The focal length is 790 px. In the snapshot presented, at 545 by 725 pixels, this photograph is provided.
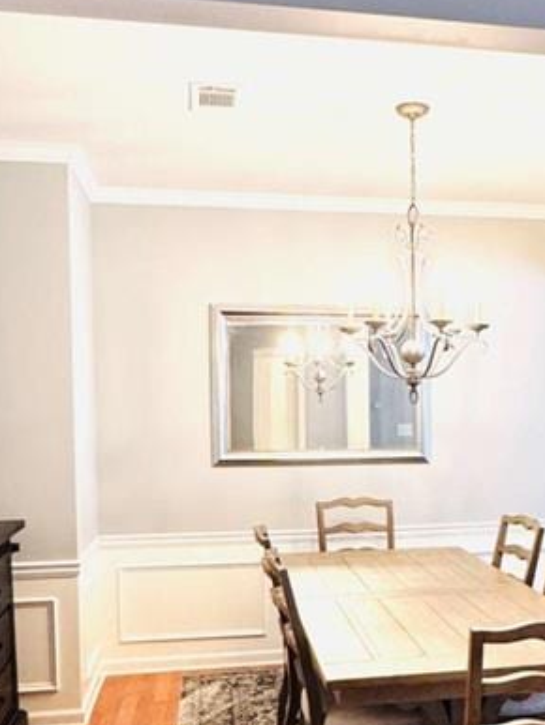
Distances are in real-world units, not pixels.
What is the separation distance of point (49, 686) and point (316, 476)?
71.2 inches

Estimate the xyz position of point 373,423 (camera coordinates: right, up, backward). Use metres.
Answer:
(0.61, -0.37, -4.72)

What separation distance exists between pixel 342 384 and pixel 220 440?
2.61ft

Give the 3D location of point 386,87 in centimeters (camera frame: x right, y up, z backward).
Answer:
(45, 105, -316)

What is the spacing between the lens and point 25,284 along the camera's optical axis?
3.96 meters

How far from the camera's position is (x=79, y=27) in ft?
9.17

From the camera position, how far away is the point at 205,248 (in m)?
4.76

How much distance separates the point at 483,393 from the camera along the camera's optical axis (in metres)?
4.79

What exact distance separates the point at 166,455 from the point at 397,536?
4.77ft

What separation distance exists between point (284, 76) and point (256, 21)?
150cm

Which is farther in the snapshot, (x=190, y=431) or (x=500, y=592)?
(x=190, y=431)

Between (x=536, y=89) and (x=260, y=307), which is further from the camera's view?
(x=260, y=307)

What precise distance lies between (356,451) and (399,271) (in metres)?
1.13

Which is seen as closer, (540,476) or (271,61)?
(271,61)

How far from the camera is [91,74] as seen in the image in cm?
316

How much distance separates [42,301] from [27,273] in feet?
0.48

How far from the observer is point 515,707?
2.74 metres

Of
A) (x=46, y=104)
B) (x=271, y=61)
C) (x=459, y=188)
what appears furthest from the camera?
(x=459, y=188)

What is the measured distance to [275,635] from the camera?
452 cm

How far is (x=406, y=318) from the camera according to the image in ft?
11.4

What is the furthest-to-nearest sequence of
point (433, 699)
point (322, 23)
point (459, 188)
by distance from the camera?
point (459, 188), point (433, 699), point (322, 23)

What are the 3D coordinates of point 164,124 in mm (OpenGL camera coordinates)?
(-453, 1023, -3691)

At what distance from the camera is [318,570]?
3520 millimetres
